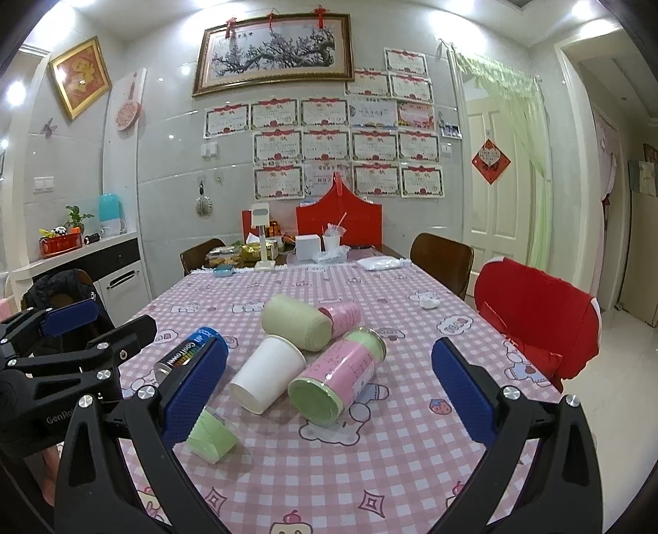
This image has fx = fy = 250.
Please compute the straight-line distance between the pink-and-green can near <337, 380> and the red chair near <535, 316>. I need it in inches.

Roughly 21.7in

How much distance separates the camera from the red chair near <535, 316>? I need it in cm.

Roughly 46.5cm

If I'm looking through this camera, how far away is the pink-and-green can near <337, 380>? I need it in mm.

Roughly 246mm

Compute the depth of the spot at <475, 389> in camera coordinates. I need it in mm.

Roughly 69mm

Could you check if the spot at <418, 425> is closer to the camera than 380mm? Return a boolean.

True

